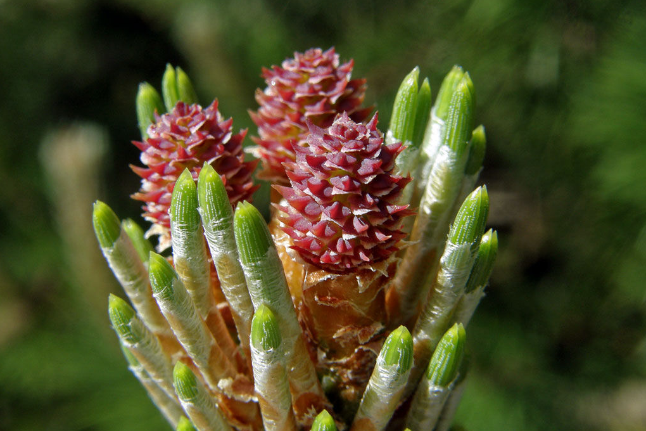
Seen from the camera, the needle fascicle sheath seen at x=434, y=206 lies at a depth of five centimetres.
